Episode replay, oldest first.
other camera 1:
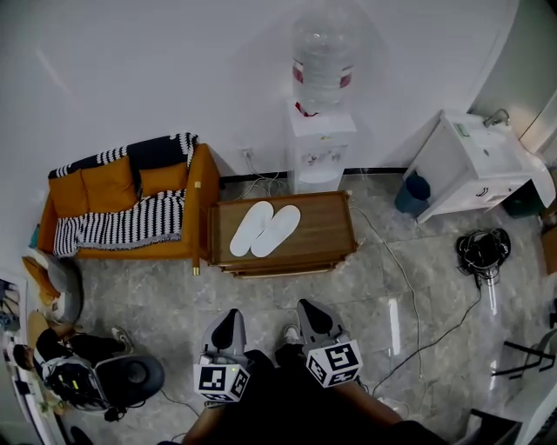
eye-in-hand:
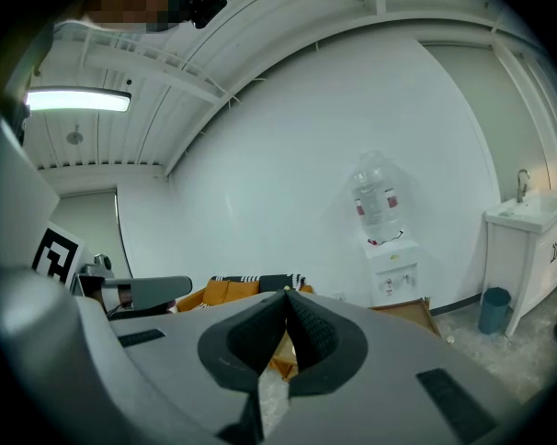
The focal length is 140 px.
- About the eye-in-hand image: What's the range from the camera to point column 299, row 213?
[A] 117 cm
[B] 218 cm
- A
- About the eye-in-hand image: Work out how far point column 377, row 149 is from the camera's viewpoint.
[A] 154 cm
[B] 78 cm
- B
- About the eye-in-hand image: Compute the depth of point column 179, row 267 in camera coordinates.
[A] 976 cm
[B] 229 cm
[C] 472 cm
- B
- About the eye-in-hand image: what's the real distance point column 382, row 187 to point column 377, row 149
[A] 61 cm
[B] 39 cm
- B
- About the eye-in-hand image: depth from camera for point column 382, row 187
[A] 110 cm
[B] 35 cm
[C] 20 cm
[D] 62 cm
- D
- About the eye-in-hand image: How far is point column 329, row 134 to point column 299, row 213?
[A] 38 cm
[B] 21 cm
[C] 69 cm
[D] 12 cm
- C
